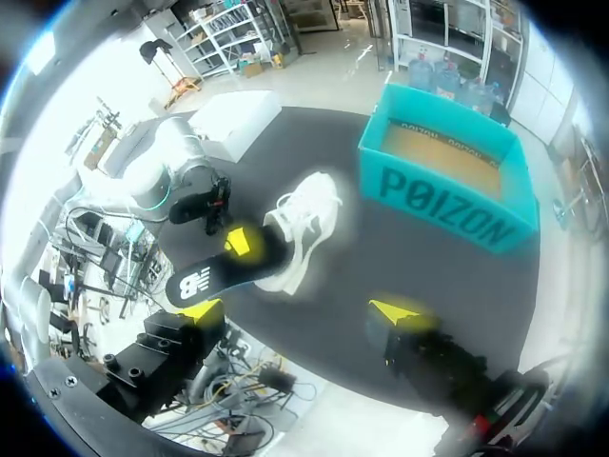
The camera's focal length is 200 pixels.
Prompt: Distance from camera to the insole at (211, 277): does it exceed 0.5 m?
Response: no

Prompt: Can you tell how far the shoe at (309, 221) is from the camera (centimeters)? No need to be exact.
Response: roughly 38 cm

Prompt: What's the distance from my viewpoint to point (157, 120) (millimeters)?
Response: roughly 1206 mm

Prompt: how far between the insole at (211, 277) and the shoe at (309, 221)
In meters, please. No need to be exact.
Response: roughly 0.20 m

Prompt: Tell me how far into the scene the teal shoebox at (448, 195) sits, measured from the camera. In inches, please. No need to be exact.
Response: roughly 11 in

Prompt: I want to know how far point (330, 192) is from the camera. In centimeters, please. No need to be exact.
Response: roughly 42 cm

